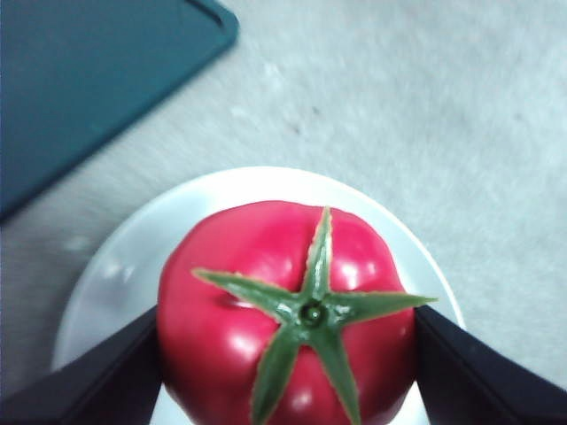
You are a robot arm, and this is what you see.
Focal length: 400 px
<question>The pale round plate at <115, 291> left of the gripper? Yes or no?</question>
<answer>Yes.</answer>
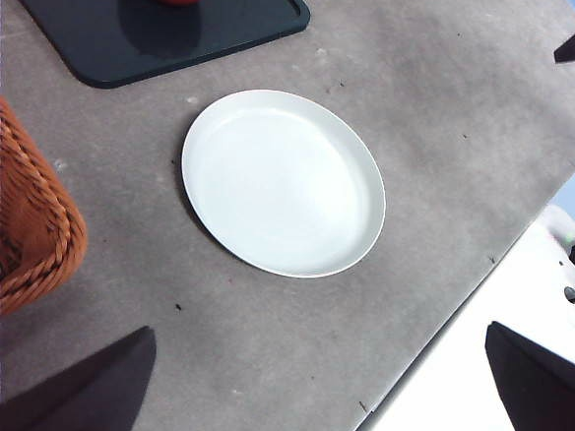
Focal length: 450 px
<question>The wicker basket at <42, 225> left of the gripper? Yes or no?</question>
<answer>Yes.</answer>
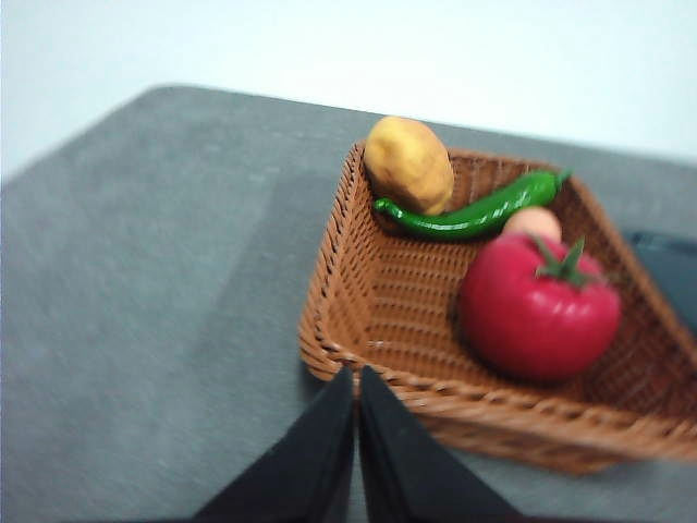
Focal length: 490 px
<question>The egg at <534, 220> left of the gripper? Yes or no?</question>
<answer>No.</answer>
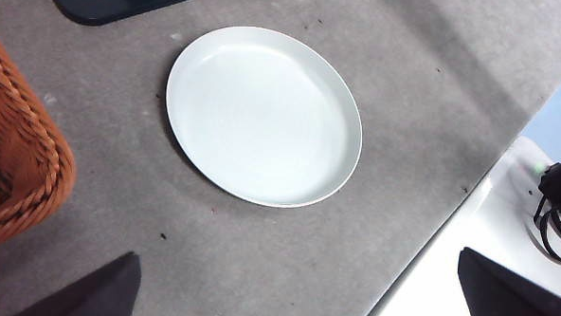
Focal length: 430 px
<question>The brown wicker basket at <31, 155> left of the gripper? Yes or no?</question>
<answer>Yes.</answer>
